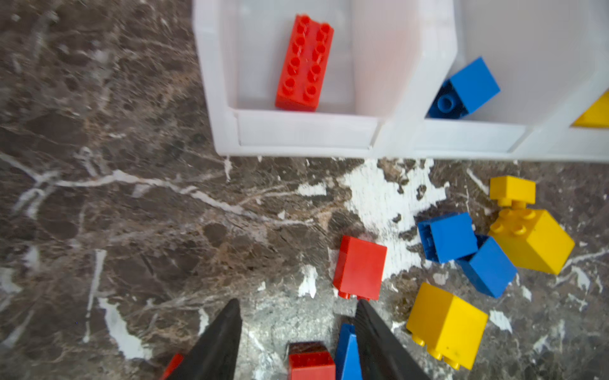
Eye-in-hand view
(1) Which way, leftward or rightward in the camera's view, must the blue lego located at [489, 269] be slid to knock into the red lego located at [360, 265]?
Solution: leftward
(2) If a scanner bar swept this photo starting at its right side, which would it pass over sooner, the red lego located at [360, 265] or the blue lego located at [489, 269]?
Solution: the blue lego
(3) If your eyes travel down the frame, which of the yellow brick located at [447, 323] or the red lego located at [360, 265] is the final one they meet?
Solution: the yellow brick
(4) Cropping slivers off the image's upper edge, which object is lost sooner, the yellow brick located at [447, 323] or the red lego located at [360, 265]?
Solution: the red lego
(5) If the robot was trying to centre the yellow brick located at [447, 323], did its aim overshoot to the left?
Solution: yes
